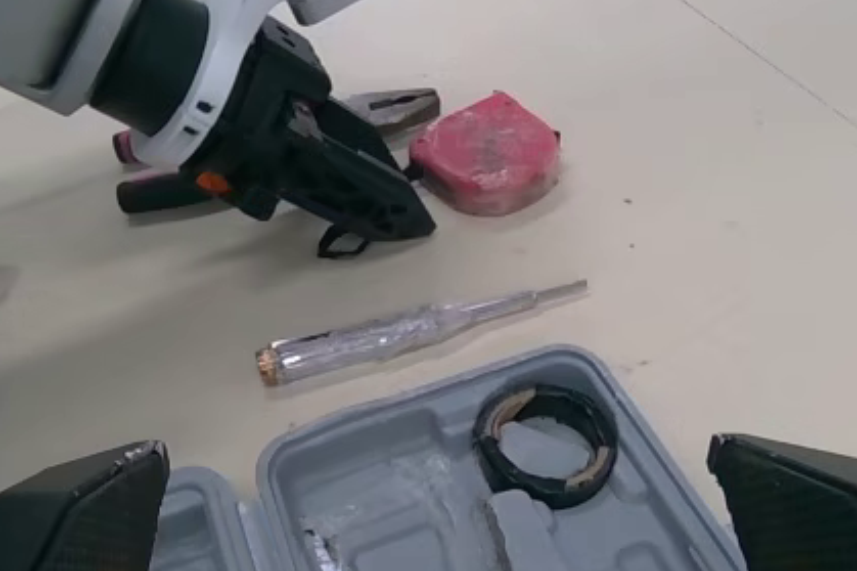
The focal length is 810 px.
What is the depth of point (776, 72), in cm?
40.0
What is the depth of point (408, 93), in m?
0.390
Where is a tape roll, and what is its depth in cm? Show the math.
Position in the image: (543, 438)
Edge pixels: (474, 423), (612, 462)
Size in pixels = sqrt((612 - 474)^2 + (462 - 423)^2) = 143 px
True size ≈ 4.5 cm
Distance from the camera = focal length * true size / size in pixels = 810 * 4.5 / 143 = 25.5 cm
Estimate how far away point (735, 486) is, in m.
0.097
